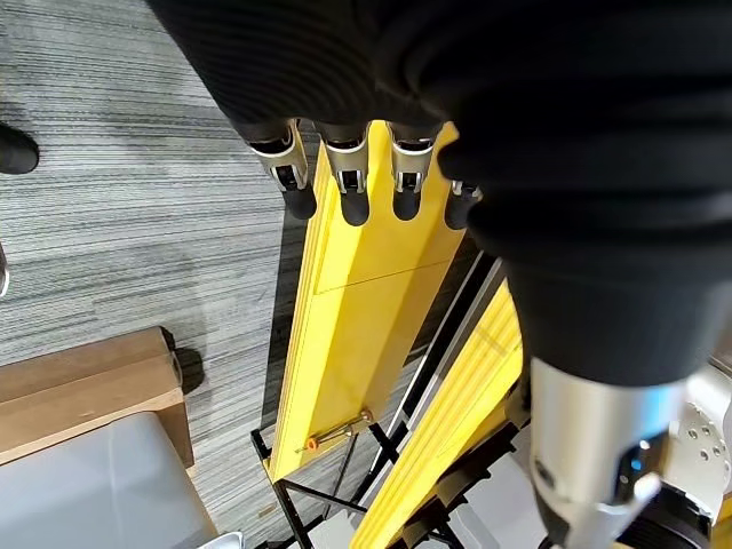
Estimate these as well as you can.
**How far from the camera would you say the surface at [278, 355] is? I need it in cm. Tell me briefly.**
I'd estimate 119.5 cm.

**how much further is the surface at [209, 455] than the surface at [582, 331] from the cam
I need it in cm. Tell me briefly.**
Depth difference is 126.3 cm.

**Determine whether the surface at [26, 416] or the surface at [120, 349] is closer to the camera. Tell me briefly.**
The surface at [26, 416] is nearer the lens.

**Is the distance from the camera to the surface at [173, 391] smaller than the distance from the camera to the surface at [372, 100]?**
nope

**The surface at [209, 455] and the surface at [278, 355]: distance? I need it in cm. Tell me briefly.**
Around 50.0 cm.

